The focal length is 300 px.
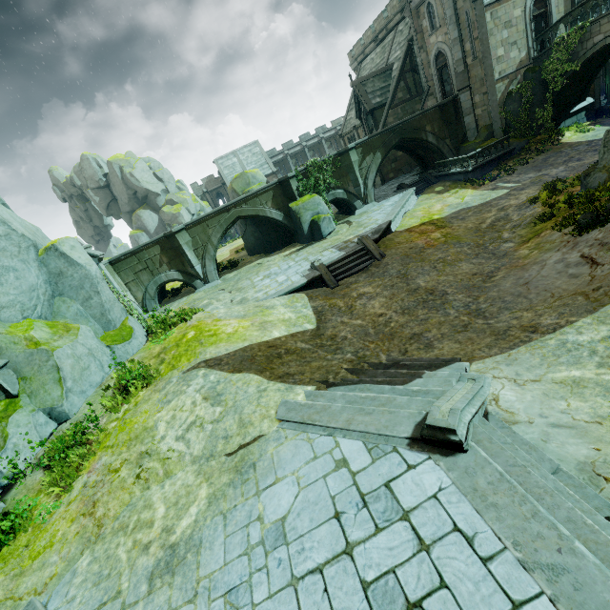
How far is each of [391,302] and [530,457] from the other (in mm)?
7789

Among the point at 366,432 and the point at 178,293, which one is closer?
the point at 366,432

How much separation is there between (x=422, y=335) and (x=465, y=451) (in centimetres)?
513

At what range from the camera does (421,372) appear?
7.66 m

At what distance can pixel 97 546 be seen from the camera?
20.8ft

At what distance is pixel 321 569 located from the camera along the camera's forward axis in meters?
4.34

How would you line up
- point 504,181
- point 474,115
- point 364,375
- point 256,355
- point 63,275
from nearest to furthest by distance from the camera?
point 364,375 < point 256,355 < point 63,275 < point 504,181 < point 474,115

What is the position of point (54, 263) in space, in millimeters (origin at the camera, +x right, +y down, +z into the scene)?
(-10030, -1662, 12227)

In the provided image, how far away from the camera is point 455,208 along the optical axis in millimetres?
19859

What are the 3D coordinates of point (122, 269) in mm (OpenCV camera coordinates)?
(-13343, -2613, 22297)

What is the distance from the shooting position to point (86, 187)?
51.0 metres

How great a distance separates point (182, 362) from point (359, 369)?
623 cm

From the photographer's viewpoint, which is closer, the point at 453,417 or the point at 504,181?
the point at 453,417

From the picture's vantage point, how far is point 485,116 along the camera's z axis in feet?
80.7

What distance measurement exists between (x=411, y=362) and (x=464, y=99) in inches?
1022

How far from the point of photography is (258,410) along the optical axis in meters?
7.75

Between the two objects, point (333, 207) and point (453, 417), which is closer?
point (453, 417)

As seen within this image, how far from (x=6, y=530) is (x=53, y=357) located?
4.97 meters

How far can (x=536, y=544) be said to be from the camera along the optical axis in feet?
12.0

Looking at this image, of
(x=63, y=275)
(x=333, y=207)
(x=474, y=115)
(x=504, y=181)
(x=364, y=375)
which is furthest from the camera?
(x=333, y=207)

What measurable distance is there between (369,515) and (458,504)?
132cm

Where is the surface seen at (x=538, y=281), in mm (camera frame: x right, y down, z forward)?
(7366, -735, 9602)

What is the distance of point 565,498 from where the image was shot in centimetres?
410
